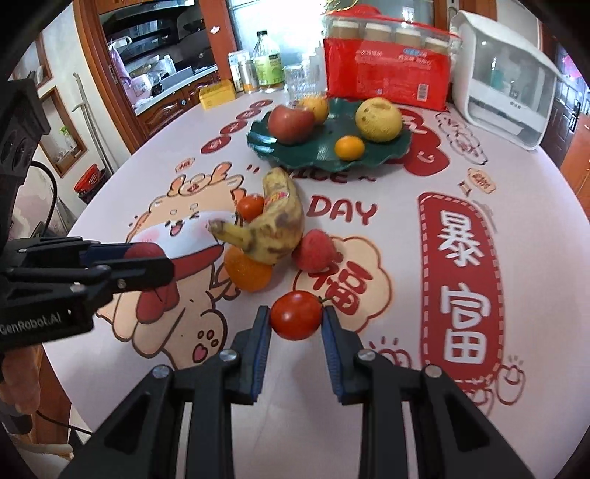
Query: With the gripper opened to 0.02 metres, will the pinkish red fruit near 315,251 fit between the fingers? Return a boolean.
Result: False
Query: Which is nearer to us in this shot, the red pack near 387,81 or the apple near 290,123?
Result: Going with the apple.
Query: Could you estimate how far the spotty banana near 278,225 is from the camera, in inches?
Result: Close to 5.7 inches.
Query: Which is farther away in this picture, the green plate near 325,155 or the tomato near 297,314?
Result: The green plate is further.
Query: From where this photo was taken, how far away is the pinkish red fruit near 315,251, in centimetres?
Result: Its depth is about 16.3 centimetres.
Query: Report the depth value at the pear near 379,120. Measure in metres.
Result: Depth: 0.241 metres.
